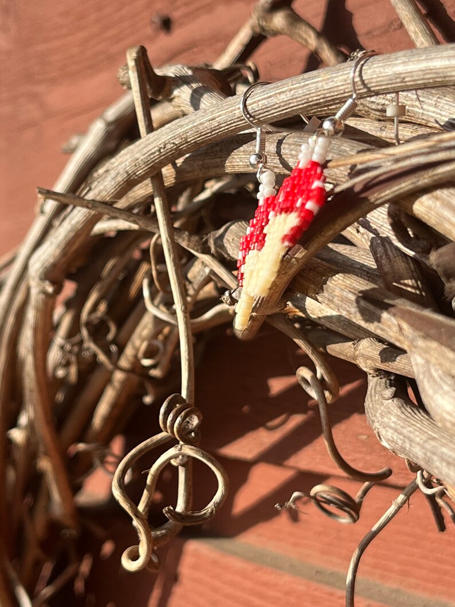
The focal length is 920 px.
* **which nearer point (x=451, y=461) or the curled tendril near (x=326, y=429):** point (x=451, y=461)
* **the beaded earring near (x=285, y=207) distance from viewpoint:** 18.3 cm
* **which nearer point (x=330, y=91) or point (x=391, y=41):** point (x=330, y=91)
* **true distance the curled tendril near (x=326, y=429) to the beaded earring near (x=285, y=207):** 5.6 cm
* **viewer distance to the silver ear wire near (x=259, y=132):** 19.9 cm
